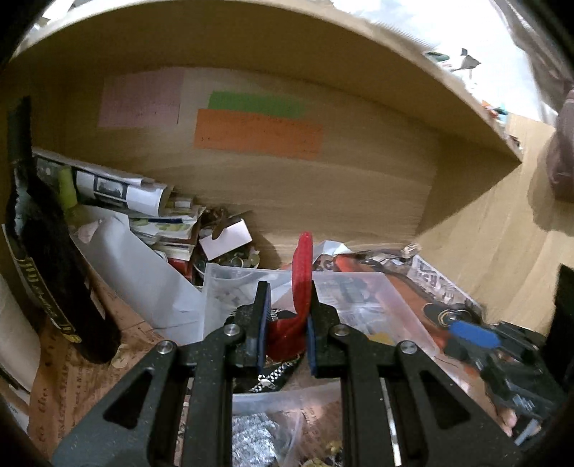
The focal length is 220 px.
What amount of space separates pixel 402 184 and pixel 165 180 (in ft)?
1.508

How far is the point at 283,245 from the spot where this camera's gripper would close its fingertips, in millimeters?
294

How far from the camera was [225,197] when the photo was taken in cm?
35.0

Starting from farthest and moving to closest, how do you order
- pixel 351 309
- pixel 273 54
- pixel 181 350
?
1. pixel 351 309
2. pixel 273 54
3. pixel 181 350

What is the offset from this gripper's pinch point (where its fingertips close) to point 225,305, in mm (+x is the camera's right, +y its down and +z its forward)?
(-84, 66, 153)

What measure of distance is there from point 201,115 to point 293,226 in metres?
0.251

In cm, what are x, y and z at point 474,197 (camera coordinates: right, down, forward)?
(39.1, -7.2, 33.2)

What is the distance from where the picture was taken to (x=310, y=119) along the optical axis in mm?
320

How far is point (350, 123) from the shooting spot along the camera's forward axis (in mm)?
337

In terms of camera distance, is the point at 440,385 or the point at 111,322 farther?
the point at 111,322

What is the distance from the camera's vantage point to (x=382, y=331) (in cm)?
29.5

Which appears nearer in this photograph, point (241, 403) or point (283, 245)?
point (241, 403)

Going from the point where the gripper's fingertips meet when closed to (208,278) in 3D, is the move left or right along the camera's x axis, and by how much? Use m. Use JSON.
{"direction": "left", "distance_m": 0.085}

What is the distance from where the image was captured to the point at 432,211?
450 mm

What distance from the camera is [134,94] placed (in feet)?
0.733

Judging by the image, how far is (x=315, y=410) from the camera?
17.8cm

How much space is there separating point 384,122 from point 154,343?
0.493 metres

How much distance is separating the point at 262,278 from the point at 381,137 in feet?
1.076

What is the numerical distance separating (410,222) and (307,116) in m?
0.359

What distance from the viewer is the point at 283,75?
0.267 m

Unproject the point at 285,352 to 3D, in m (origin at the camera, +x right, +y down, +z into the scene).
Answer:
(-0.001, 0.061, 0.099)

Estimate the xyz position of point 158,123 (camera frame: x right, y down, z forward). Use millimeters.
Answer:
(-193, -163, 261)

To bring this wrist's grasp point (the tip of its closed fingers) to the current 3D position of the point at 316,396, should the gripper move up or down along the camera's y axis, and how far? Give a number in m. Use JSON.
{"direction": "down", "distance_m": 0.111}

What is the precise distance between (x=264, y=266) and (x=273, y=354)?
337 mm

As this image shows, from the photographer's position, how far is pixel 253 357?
68 mm

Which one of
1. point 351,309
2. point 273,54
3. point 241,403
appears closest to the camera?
point 241,403

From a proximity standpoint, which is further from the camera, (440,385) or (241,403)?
(241,403)
